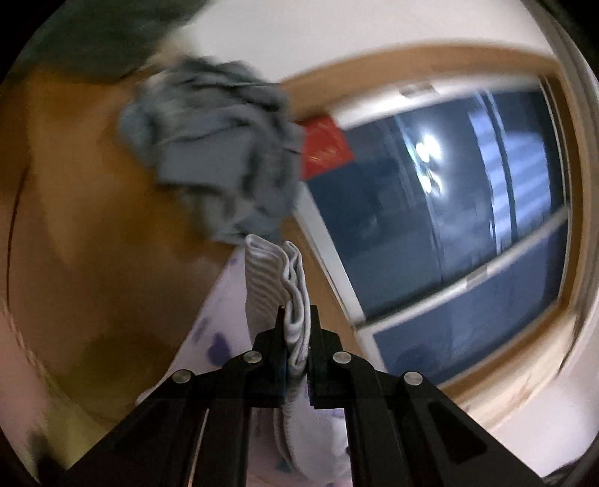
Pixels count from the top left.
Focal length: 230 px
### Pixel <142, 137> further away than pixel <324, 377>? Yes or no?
yes

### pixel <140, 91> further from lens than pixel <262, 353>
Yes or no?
yes

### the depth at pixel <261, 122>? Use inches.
10.2 inches

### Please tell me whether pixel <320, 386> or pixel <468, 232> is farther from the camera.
pixel <468, 232>

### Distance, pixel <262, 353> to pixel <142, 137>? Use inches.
10.5 inches

